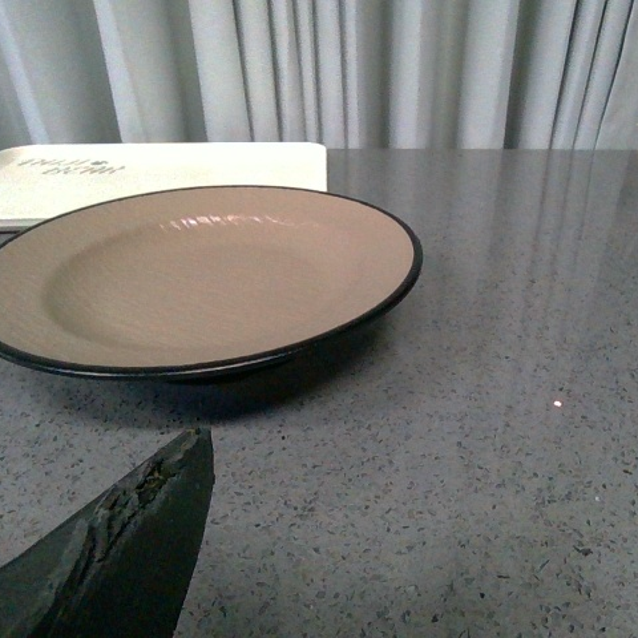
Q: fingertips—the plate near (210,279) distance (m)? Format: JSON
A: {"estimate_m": 0.241}
